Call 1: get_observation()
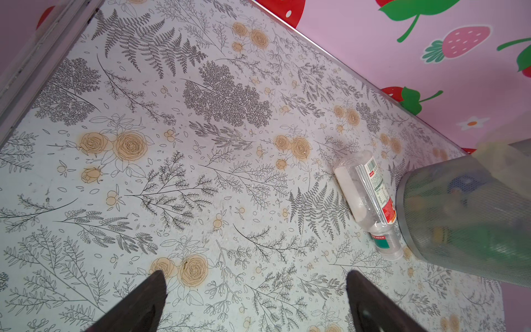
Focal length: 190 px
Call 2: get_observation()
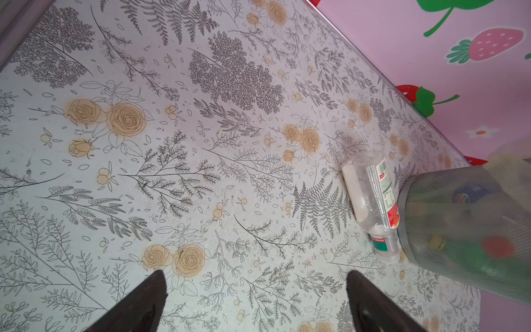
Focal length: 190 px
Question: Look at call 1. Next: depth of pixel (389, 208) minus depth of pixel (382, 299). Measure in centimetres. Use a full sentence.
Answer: Pixel (389, 208) is more remote from the camera than pixel (382, 299) by 26.2 centimetres.

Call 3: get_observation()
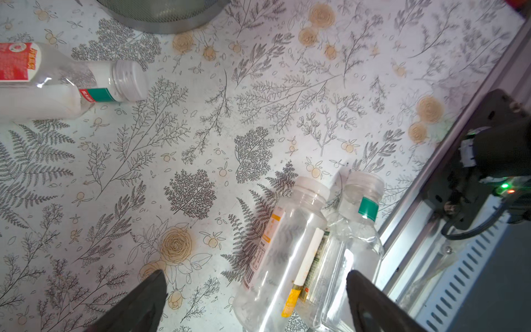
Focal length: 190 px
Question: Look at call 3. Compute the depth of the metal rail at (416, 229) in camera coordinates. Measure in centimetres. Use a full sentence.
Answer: Relative to the camera, the metal rail at (416, 229) sits at a depth of 24.7 centimetres.

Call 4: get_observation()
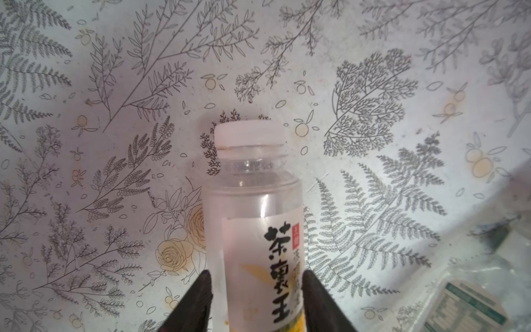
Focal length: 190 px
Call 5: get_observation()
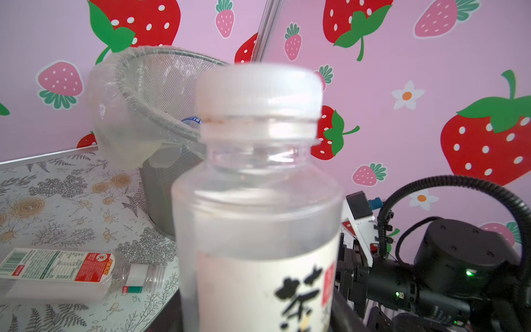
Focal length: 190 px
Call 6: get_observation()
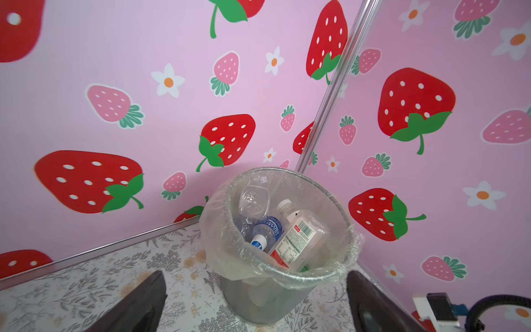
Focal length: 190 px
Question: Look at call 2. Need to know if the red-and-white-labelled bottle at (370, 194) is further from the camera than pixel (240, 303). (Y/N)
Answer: Y

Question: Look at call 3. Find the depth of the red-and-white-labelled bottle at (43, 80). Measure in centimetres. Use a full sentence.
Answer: The red-and-white-labelled bottle at (43, 80) lies at roughly 18.2 centimetres from the camera.

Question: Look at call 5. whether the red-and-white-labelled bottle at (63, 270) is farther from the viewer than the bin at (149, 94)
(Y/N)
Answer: N

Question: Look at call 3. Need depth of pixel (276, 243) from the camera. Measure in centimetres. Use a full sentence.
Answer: The image puts pixel (276, 243) at a depth of 18.4 centimetres.

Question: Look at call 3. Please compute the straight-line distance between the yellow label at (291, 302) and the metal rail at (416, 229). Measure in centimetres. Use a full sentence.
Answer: distance from the yellow label at (291, 302) to the metal rail at (416, 229) is roughly 19.9 centimetres

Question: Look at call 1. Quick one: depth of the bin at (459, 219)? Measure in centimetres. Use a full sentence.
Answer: The bin at (459, 219) sits 33.2 centimetres from the camera.

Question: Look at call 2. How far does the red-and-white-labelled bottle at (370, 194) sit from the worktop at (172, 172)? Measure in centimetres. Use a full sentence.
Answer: The distance from the worktop at (172, 172) to the red-and-white-labelled bottle at (370, 194) is 31.3 centimetres.

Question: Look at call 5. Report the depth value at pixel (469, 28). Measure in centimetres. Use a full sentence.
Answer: The z-distance from the camera to pixel (469, 28) is 36.7 centimetres.

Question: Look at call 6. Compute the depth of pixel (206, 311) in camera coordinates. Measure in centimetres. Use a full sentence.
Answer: The image puts pixel (206, 311) at a depth of 45.4 centimetres.

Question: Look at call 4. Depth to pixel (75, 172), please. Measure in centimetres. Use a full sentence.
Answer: The estimated depth of pixel (75, 172) from the camera is 15.3 centimetres.

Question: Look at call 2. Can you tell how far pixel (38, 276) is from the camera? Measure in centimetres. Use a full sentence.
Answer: The distance between the lens and pixel (38, 276) is 18.6 centimetres.

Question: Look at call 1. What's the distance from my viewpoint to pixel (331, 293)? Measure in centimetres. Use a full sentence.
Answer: The scene depth at pixel (331, 293) is 33.0 centimetres.

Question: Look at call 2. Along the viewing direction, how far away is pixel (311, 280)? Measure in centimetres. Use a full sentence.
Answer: Measured from the camera, pixel (311, 280) is 31.8 centimetres away.

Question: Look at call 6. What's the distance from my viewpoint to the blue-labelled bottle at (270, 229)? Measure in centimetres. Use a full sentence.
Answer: The distance between the lens and the blue-labelled bottle at (270, 229) is 42.1 centimetres.

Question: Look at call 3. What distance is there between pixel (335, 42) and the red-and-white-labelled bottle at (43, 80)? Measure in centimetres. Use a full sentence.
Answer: The actual distance between pixel (335, 42) and the red-and-white-labelled bottle at (43, 80) is close to 34.9 centimetres.

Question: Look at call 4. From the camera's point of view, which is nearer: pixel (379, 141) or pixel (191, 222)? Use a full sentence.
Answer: Of pixel (379, 141) and pixel (191, 222), the one in front from the camera's view is pixel (379, 141).

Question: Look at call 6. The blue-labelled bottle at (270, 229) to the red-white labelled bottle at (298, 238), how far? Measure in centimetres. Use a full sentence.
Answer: A straight line from the blue-labelled bottle at (270, 229) to the red-white labelled bottle at (298, 238) would be 9.7 centimetres long.

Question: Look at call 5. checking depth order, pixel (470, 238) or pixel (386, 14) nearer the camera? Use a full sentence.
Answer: Measured from the camera, the closer of pixel (470, 238) and pixel (386, 14) is pixel (470, 238).

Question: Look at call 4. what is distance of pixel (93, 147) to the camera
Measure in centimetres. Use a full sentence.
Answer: The distance between the camera and pixel (93, 147) comes out to 14.8 centimetres.

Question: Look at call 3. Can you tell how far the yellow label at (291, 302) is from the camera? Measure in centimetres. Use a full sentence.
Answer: The yellow label at (291, 302) sits 17.6 centimetres from the camera.

